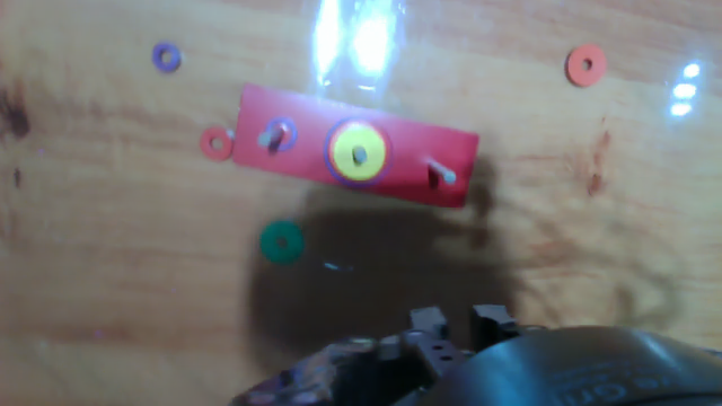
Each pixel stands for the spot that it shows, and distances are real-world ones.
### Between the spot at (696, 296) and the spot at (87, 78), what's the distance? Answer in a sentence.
It comes to 512 mm.

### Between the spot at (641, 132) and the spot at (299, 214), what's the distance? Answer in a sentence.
It comes to 276 mm.

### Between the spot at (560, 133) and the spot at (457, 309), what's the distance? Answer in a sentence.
It comes to 162 mm.

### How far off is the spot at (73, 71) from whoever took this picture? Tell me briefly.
Estimated at 374 mm.

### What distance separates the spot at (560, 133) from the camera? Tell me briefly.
399 mm or so.

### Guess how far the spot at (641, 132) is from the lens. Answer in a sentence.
I'd estimate 402 mm.

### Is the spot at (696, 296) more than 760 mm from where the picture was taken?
No

